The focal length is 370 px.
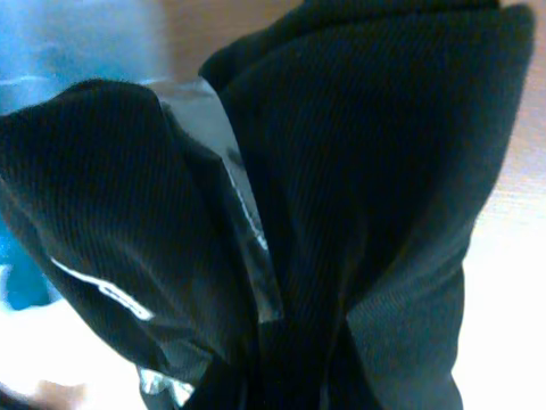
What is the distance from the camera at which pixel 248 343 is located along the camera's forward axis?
0.245 ft

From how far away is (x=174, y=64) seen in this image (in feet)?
0.971

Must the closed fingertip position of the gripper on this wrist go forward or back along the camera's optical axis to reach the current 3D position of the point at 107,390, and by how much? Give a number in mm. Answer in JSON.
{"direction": "forward", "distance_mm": 371}

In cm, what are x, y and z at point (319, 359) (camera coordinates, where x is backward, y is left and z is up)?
(-7.0, -0.9, -2.9)

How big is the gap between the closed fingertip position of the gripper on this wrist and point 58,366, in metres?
0.527

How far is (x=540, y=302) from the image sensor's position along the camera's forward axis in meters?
0.248

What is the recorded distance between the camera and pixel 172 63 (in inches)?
11.65

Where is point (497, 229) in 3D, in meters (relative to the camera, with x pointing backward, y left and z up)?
(-0.244, -0.146, -0.016)

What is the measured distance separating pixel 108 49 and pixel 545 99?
0.321 meters

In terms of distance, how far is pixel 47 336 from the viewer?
0.479 meters

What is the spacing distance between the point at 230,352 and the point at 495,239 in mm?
232

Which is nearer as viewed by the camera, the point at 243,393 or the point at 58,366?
the point at 243,393

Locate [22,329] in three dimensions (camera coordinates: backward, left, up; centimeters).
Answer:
(-49.9, 34.9, -17.3)

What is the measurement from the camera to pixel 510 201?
0.777 feet

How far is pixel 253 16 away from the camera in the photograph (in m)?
0.263

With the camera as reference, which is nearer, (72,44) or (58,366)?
(72,44)

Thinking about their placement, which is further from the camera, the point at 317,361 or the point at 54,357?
the point at 54,357

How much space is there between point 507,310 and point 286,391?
0.252 m

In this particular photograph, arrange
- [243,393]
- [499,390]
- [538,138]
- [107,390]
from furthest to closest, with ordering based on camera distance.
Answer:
[107,390], [499,390], [538,138], [243,393]

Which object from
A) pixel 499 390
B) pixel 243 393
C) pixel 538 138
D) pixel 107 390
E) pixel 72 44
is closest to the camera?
pixel 243 393

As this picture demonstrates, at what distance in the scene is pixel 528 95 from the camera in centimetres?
21.8

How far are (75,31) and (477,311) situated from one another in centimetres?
39.2

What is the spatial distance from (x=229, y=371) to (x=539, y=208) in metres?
0.242

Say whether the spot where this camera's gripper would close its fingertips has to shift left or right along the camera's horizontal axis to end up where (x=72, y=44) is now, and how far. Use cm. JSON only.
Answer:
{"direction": "left", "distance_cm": 17.4}

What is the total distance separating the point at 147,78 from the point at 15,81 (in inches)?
4.73

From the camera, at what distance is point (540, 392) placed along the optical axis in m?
0.265

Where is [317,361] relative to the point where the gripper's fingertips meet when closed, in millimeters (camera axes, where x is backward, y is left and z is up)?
(25, -12, 5)
